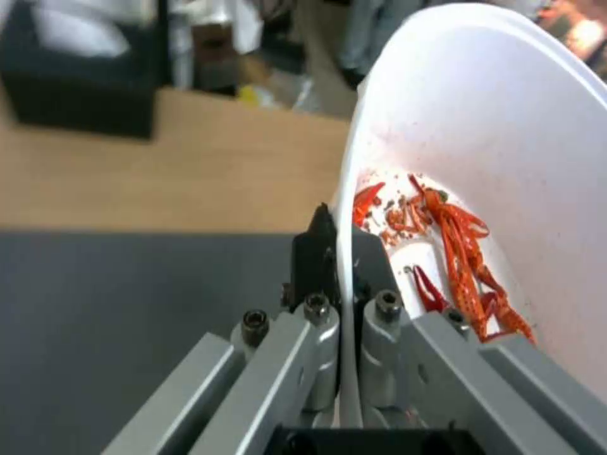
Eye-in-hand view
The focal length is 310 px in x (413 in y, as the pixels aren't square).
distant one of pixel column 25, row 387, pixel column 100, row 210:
Pixel column 100, row 210
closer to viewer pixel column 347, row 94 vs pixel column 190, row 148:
Pixel column 190, row 148
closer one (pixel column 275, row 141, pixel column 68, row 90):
Pixel column 68, row 90
